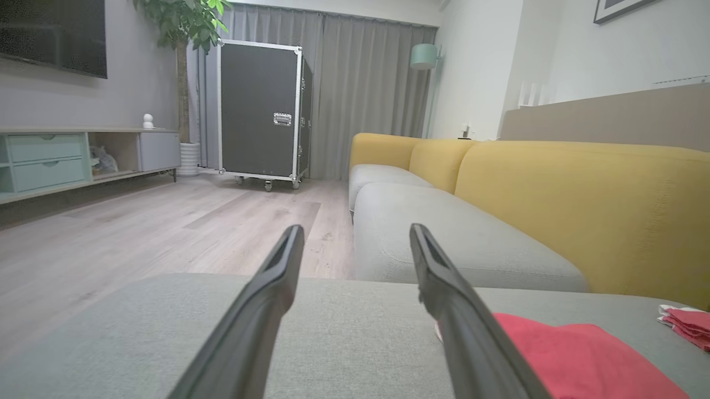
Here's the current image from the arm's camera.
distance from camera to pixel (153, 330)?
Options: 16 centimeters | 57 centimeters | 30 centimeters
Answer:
30 centimeters
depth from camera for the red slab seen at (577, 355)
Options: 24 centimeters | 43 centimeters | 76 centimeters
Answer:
24 centimeters
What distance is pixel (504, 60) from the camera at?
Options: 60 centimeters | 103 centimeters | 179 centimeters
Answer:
179 centimeters
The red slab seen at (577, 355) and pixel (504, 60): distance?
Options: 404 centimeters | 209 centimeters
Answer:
209 centimeters
